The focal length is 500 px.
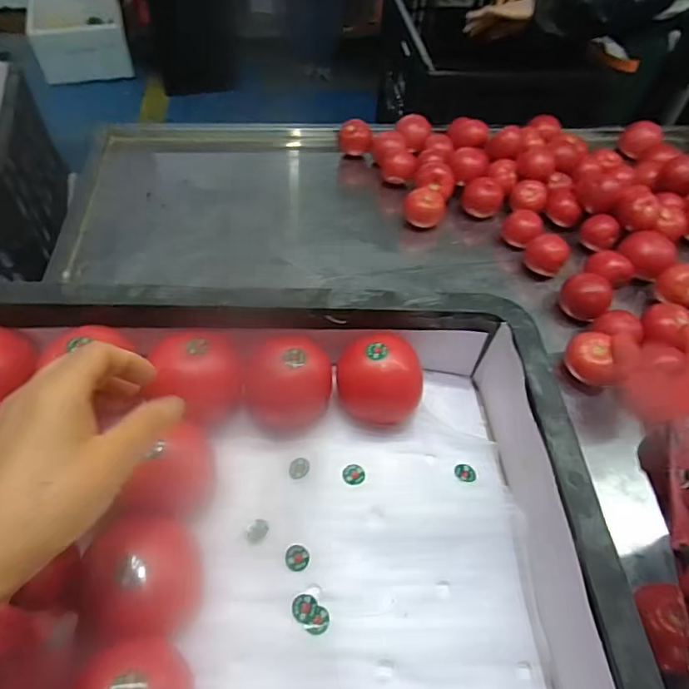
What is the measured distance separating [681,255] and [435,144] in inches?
18.59

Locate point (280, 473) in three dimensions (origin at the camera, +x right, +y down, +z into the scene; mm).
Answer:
(-49, 98, 376)

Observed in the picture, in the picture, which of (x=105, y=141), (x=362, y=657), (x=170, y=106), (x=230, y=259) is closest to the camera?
(x=362, y=657)

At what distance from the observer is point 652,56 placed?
3.710 ft

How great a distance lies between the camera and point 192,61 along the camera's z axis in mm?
2300

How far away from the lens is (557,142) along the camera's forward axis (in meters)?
0.926

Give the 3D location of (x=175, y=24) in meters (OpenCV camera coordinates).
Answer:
(-0.747, -1.418, 2.213)

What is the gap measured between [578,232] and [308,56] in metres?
2.205

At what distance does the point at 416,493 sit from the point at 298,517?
0.088 metres

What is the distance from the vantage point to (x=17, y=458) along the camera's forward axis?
0.218 metres

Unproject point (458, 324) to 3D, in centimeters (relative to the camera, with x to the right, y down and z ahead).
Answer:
(9.3, -1.6, 40.7)

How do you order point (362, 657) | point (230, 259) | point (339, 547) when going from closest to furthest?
point (362, 657) → point (339, 547) → point (230, 259)

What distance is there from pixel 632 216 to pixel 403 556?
0.689m

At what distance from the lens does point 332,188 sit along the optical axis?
928 millimetres

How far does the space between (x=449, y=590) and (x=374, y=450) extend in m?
0.107

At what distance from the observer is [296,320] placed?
38.7cm

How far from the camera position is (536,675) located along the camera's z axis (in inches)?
12.36

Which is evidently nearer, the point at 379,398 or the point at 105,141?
the point at 379,398

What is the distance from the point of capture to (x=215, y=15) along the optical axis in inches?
86.91

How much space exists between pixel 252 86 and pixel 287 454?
8.346ft

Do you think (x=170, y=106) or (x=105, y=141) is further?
(x=170, y=106)

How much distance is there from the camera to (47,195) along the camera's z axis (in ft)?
3.368

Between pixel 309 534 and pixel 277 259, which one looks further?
pixel 277 259
